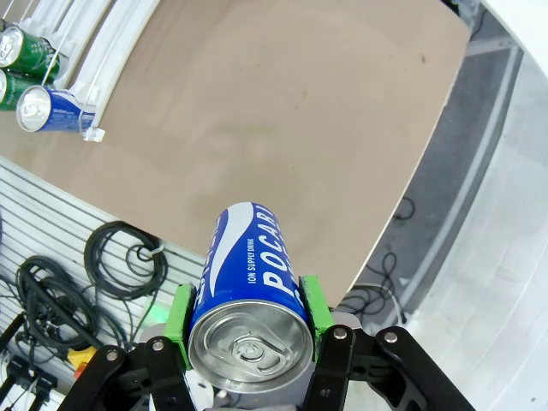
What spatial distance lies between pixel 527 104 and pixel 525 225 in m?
0.75

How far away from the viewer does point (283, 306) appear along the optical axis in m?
0.11

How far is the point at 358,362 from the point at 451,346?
1614 millimetres

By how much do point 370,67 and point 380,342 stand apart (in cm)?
45.2

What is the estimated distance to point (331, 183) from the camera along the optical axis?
469mm

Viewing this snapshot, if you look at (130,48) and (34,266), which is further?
(34,266)

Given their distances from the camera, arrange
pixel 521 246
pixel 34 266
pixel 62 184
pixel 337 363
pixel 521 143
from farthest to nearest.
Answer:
pixel 521 143 → pixel 521 246 → pixel 34 266 → pixel 62 184 → pixel 337 363

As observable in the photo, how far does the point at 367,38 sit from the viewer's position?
42.1cm

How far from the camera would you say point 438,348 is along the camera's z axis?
1371mm

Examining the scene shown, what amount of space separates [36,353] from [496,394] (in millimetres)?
1668

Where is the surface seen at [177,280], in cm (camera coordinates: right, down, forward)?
(-20.1, 13.8, 61.0)

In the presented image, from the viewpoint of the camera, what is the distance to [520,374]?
2.809 ft

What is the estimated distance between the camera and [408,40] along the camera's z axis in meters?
0.43

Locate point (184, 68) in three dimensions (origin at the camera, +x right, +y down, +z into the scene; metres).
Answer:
(-0.128, -0.207, 0.394)

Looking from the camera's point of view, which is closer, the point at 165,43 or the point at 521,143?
the point at 165,43

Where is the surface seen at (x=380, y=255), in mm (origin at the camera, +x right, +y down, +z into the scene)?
(559, 222, 1564)

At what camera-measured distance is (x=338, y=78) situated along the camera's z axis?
0.43m

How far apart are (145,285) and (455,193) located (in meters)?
1.63

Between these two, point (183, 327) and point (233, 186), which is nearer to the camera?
point (183, 327)

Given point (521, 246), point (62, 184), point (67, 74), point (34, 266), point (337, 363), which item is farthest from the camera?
point (521, 246)

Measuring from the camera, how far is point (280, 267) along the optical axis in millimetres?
134

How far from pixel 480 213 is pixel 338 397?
179.7 cm

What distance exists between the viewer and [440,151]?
1474 mm
